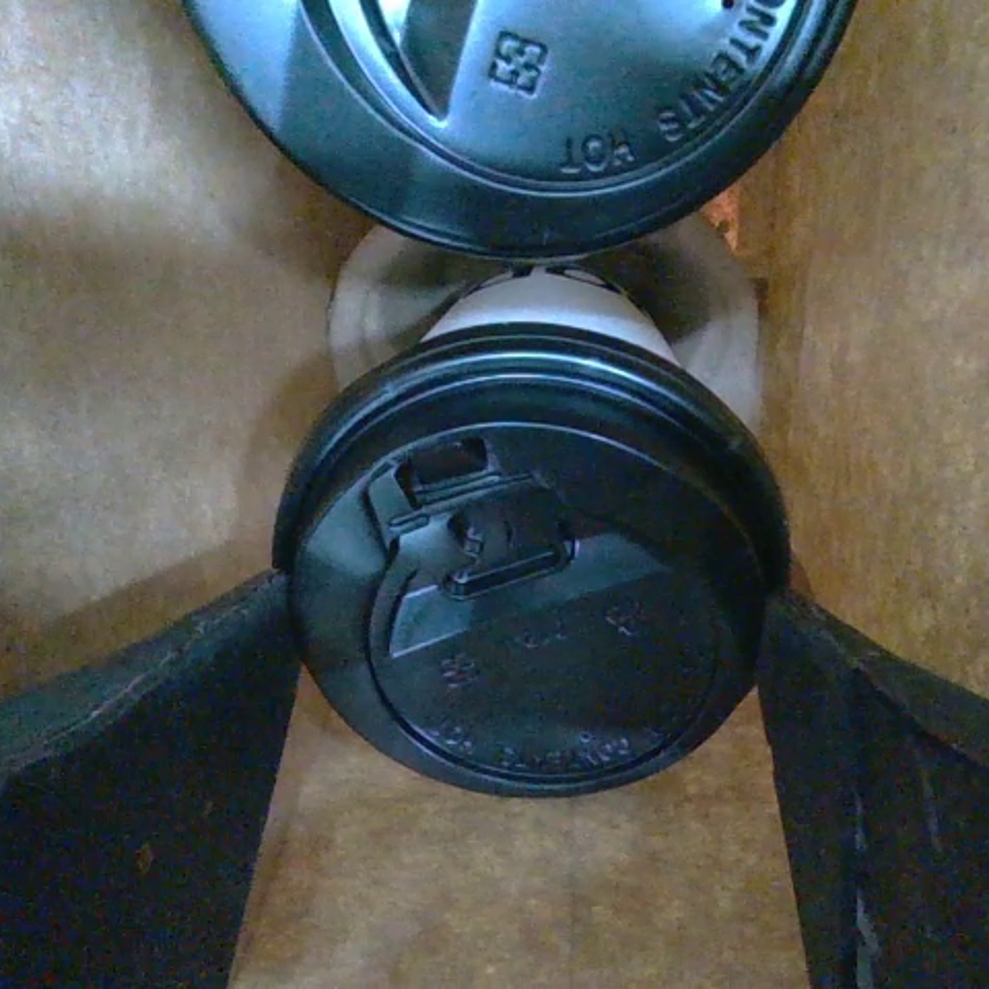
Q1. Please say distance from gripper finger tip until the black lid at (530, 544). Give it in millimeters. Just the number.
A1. 22

